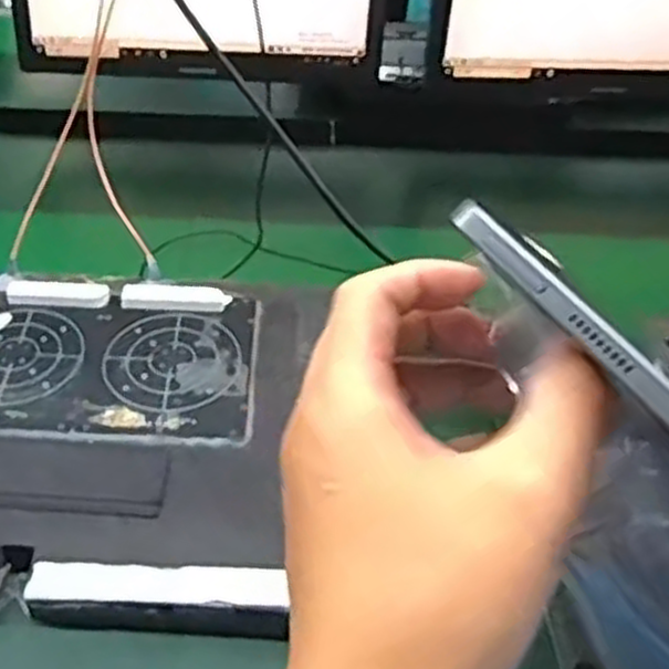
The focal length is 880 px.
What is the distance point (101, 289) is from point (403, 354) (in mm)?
369

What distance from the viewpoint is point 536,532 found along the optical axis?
22.3 centimetres

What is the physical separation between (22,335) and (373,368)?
0.401m

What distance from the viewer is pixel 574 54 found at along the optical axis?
0.918m

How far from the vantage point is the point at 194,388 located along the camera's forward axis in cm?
56.0

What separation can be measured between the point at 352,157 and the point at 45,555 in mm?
535

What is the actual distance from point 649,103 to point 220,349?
0.548 m

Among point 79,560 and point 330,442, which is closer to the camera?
point 330,442

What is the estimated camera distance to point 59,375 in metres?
0.561

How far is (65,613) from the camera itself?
1.507ft

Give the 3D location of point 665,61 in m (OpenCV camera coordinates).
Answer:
(0.325, -0.273, 0.895)

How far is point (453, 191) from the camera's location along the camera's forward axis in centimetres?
88.7

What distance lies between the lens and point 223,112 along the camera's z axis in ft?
2.935

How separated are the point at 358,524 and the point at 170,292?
0.408 metres

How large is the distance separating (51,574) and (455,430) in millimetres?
263

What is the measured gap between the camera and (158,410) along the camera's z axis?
0.545 meters

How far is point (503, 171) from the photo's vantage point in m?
0.885

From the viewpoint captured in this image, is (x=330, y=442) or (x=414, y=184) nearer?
(x=330, y=442)

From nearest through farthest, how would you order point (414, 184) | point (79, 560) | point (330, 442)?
point (330, 442), point (79, 560), point (414, 184)

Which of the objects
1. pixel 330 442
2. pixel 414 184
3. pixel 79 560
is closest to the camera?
pixel 330 442

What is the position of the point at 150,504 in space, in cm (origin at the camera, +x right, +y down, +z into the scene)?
(-10.4, 9.5, 49.6)

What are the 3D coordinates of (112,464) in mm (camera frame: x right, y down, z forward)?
(-132, 76, 515)
